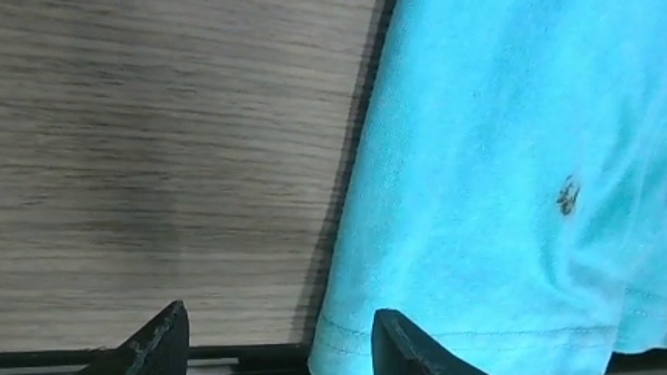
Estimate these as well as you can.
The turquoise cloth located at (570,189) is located 10 cm from the end effector's fingertips.
